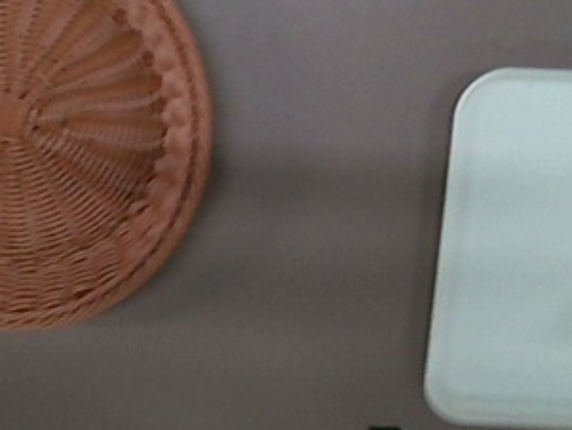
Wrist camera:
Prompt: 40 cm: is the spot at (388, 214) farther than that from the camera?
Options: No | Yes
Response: Yes

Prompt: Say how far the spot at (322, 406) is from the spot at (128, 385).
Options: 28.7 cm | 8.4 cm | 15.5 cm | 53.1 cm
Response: 15.5 cm

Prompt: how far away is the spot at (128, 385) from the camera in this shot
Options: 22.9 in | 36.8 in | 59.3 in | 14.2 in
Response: 22.9 in

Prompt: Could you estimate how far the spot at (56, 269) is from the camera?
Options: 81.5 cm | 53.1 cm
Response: 53.1 cm

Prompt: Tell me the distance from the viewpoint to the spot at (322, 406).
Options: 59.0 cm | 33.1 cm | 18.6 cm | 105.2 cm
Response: 59.0 cm

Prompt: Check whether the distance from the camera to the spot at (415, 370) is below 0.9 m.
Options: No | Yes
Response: Yes

